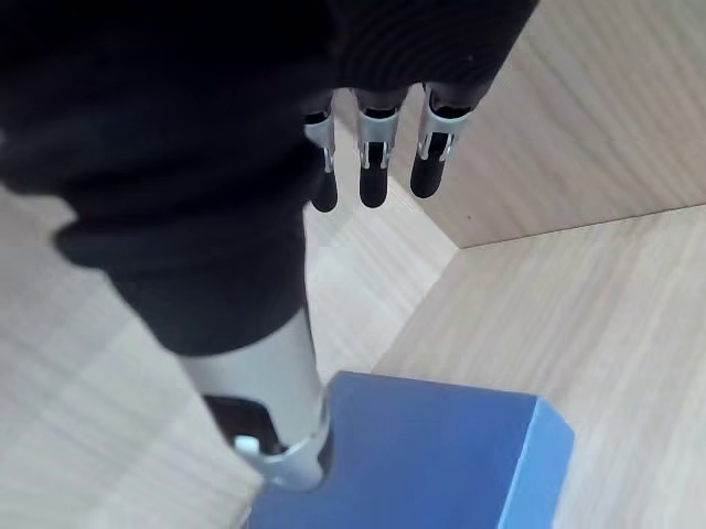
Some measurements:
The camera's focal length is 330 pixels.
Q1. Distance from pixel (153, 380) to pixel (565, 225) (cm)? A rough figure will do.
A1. About 41 cm

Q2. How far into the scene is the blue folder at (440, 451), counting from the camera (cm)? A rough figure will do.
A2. About 21 cm

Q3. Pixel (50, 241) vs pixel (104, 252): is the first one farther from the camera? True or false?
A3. True

